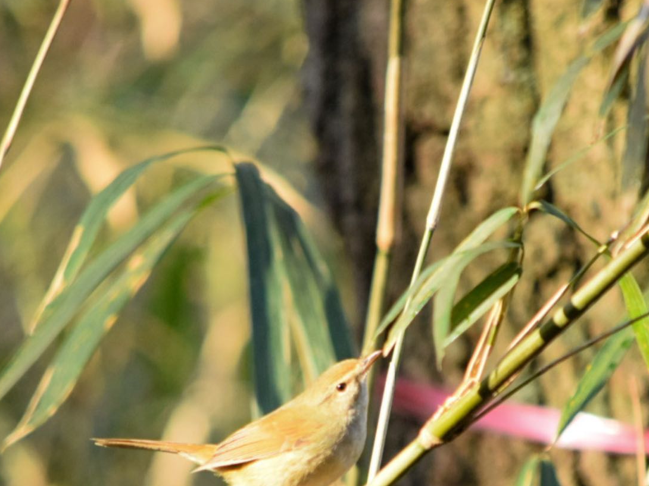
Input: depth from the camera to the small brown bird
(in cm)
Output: Somewhere near 89.6 cm.
